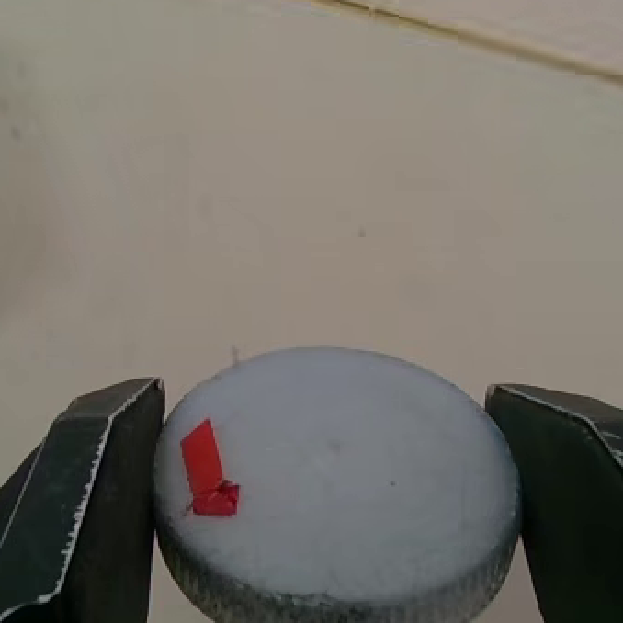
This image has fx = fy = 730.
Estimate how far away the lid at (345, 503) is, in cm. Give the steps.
Actual span ≈ 4.2 cm
Opposite edges: (155, 503), (519, 503)
Apparent span = 519 - 155 = 364 px
Depth = focal length · actual span / apparent span = 730 · 4.2 / 364 = 8.4 cm
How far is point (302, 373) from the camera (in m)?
0.099
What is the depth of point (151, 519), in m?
0.087
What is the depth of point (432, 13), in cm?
23.8
